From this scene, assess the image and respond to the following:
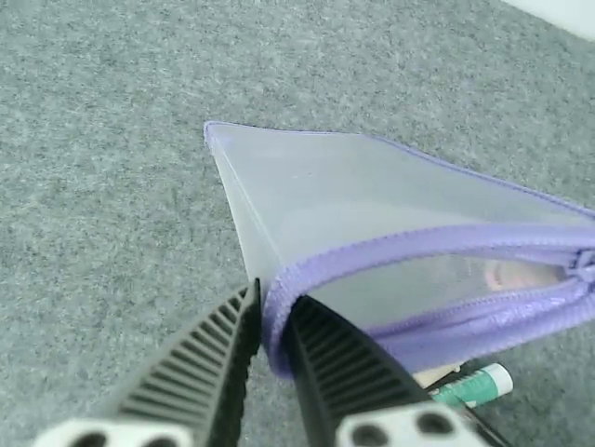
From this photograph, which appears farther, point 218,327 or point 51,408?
point 51,408

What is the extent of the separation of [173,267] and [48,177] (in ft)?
0.317

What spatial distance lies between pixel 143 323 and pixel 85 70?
0.175 meters

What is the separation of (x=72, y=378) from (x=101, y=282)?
0.184 feet

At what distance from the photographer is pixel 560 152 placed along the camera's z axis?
0.354m

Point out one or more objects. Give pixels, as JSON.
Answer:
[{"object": "pouch", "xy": [372, 214]}]

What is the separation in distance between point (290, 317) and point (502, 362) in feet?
0.821

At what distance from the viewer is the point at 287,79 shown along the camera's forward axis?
317mm

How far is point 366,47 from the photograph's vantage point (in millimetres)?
338

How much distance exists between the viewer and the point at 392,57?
341mm

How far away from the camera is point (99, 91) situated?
11.24 inches

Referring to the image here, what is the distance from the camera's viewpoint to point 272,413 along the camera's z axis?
0.858 ft

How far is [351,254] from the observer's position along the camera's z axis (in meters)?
0.112

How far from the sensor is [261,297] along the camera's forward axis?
129 millimetres

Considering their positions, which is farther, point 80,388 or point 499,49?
point 499,49

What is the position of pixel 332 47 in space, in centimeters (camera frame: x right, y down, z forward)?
(2.9, -13.9, 33.1)

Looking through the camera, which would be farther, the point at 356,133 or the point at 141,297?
the point at 356,133

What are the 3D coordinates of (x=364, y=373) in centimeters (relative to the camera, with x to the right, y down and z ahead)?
(1.5, 3.2, 9.0)
